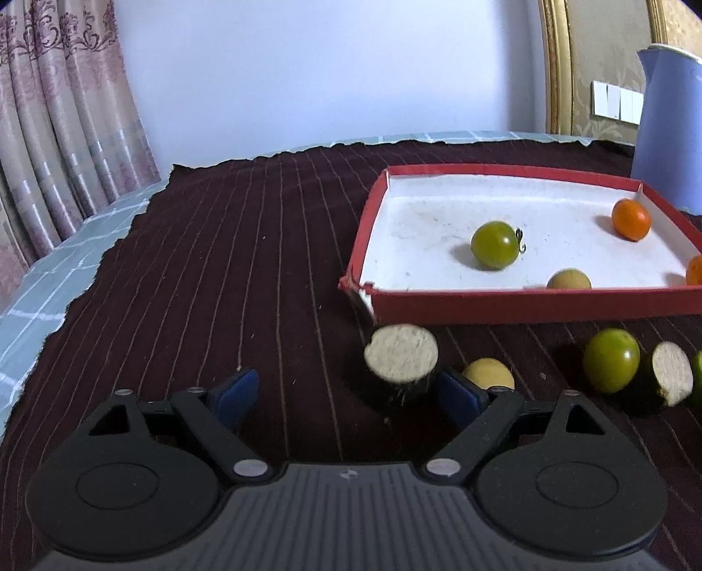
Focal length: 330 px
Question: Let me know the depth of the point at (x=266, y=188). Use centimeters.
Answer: Looks like 41.5 centimeters.

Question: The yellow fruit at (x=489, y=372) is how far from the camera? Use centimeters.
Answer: Depth: 13.1 centimeters.

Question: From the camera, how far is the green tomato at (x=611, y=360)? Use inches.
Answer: It's roughly 4.5 inches from the lens.

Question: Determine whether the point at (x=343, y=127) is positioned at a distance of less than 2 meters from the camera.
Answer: Yes.

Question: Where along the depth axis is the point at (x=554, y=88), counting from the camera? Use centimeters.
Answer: Estimated at 53.1 centimeters.

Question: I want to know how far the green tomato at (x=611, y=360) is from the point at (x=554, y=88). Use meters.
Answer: Straight line: 0.733 meters.

